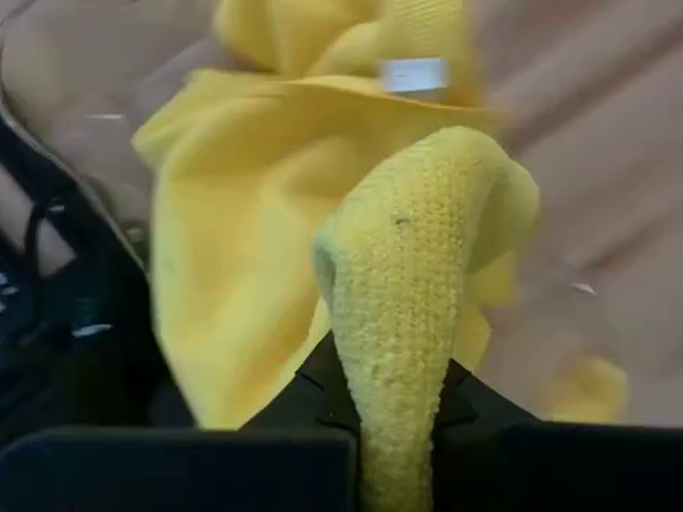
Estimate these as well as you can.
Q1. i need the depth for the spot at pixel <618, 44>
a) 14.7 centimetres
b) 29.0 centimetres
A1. b)

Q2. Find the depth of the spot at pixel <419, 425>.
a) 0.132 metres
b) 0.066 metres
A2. b)

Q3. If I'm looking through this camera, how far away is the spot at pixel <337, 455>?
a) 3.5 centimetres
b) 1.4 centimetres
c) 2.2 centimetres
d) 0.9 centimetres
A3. a)

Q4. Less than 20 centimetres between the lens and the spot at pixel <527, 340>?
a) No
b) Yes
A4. a)

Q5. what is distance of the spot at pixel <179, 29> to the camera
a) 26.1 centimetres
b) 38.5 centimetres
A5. a)

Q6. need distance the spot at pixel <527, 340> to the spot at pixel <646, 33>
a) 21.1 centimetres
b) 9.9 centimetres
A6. a)

